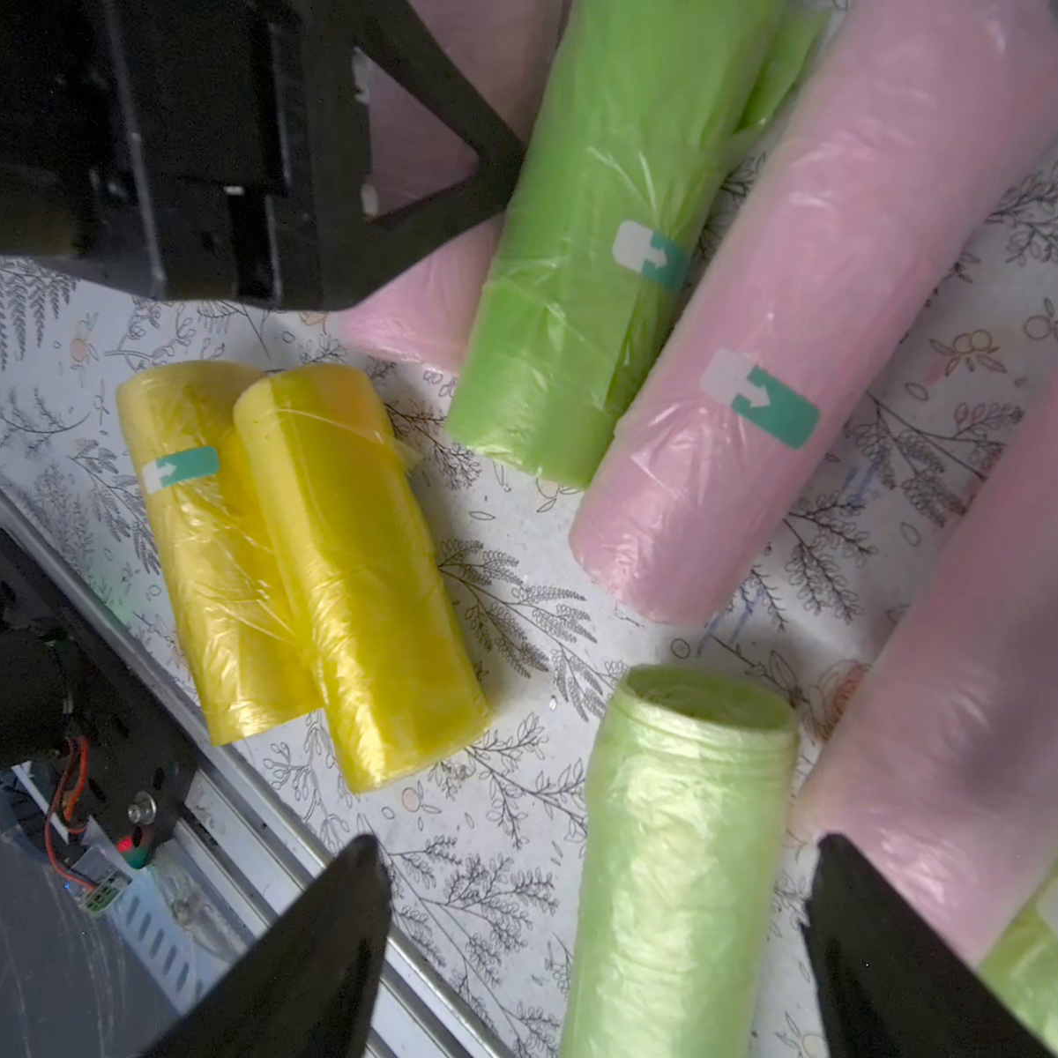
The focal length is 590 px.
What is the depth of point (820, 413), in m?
0.138
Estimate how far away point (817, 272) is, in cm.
12.9
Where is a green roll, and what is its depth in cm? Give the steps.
Location: (690, 765)
Edge pixels: (585, 856), (772, 887)
Apparent size = sqrt((772 - 585)^2 + (887 - 856)^2) = 190 px
Real size: about 5.0 cm
Distance from the camera = focal length * real size / apparent size = 590 * 5.0 / 190 = 15.5 cm
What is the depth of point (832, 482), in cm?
17.4
